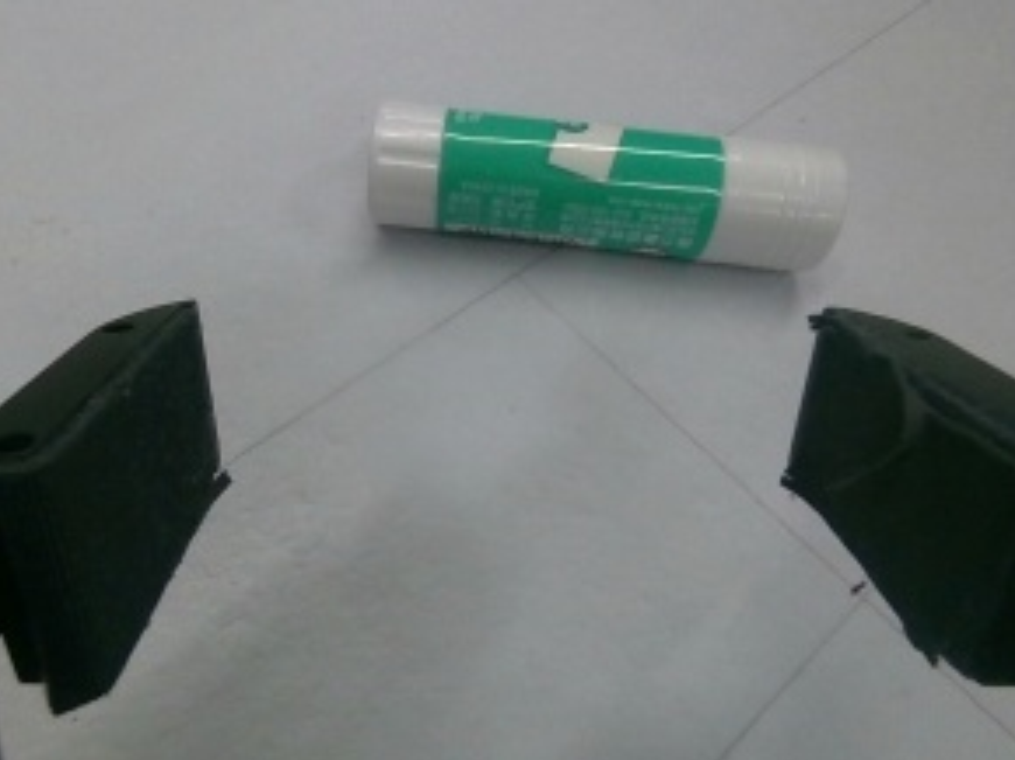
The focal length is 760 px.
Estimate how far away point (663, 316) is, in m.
0.162
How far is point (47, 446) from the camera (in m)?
0.069
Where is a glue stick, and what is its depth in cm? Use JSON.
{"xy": [715, 201], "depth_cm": 14.9}
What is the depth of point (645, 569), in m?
0.135
